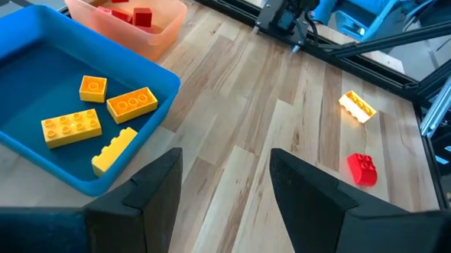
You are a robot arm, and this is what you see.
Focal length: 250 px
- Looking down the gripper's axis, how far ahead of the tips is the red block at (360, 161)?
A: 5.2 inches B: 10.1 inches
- B
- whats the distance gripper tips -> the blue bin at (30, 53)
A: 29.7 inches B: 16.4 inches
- B
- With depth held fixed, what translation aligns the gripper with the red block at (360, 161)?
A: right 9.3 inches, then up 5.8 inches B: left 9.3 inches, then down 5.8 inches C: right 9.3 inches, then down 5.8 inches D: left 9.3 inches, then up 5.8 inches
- C
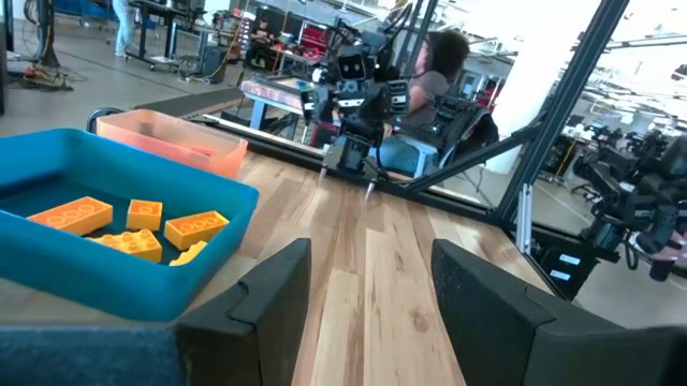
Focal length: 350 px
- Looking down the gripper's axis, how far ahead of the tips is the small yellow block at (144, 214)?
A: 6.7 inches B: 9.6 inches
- B
